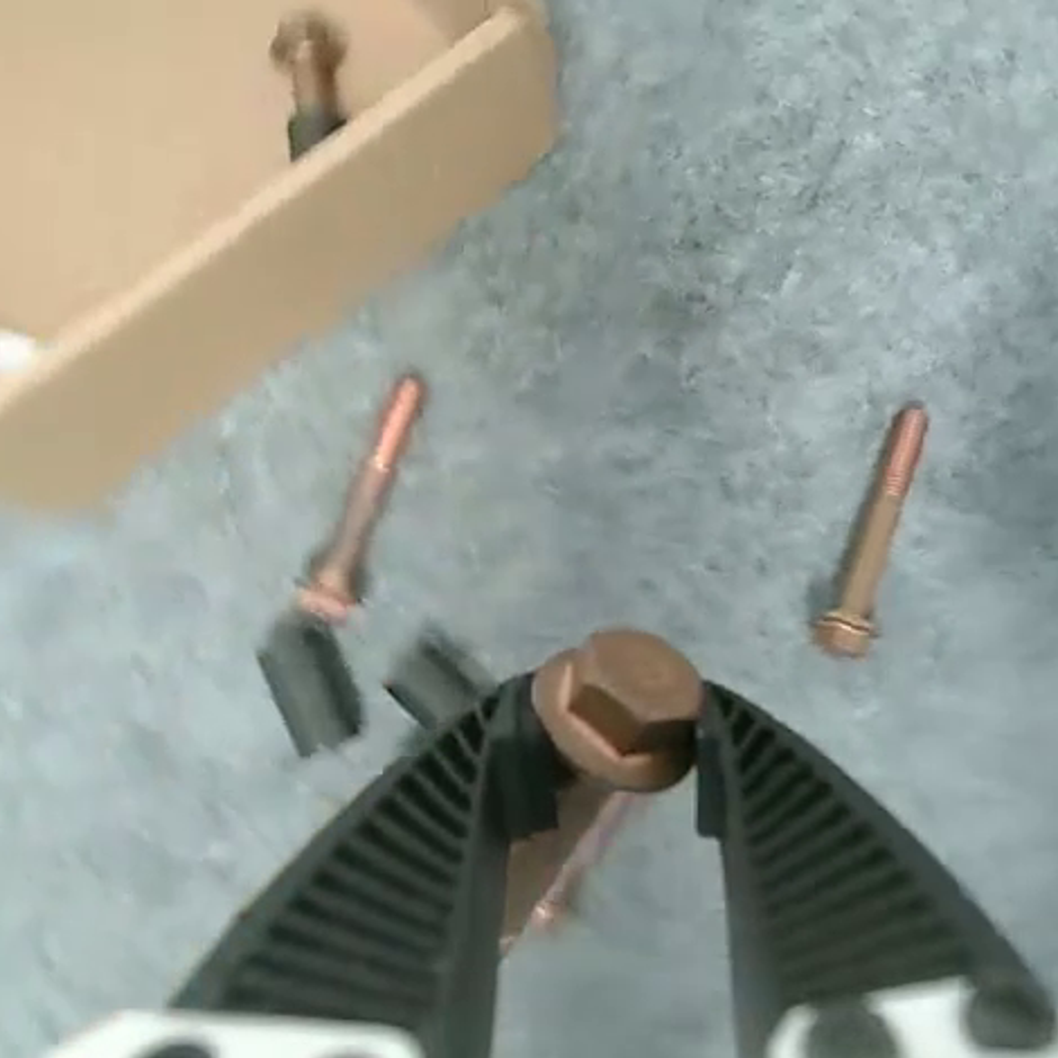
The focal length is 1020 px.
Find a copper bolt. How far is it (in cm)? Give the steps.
Pixel: (843, 631)
Opposite edges: (836, 654), (907, 406)
Size in the image = sqrt((907 - 836)**2 + (654 - 406)**2) = 258 px
Physical size ~ 6.7 cm
Distance = focal length * physical size / size in the image = 1020 * 6.7 / 258 = 26.5 cm
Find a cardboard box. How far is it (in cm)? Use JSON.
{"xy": [138, 226], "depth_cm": 24.5}
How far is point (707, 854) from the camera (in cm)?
27.4
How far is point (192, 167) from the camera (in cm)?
24.5
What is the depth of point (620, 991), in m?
0.275
